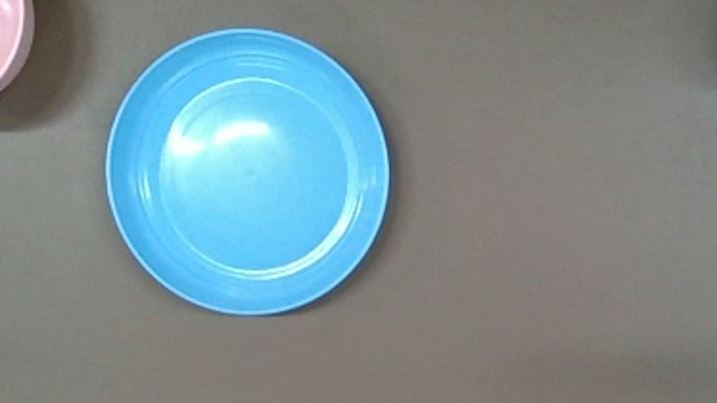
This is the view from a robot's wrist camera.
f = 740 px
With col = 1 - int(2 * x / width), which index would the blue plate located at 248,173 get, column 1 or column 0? column 1
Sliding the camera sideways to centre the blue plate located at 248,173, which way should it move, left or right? left
